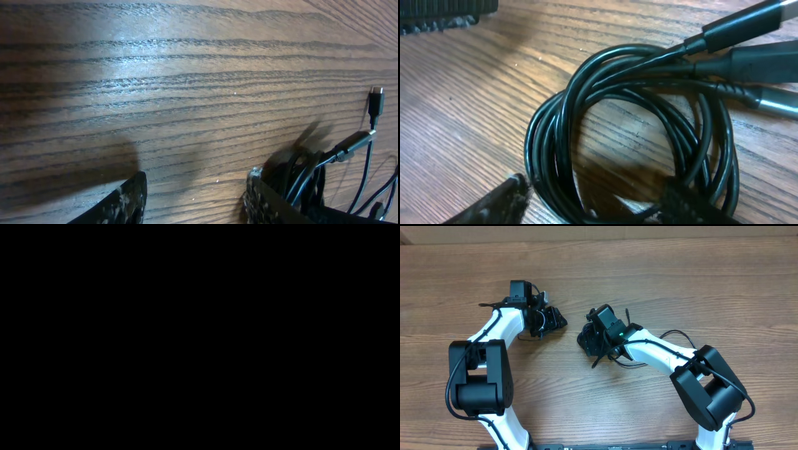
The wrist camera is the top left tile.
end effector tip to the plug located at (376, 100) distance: 9.2 inches
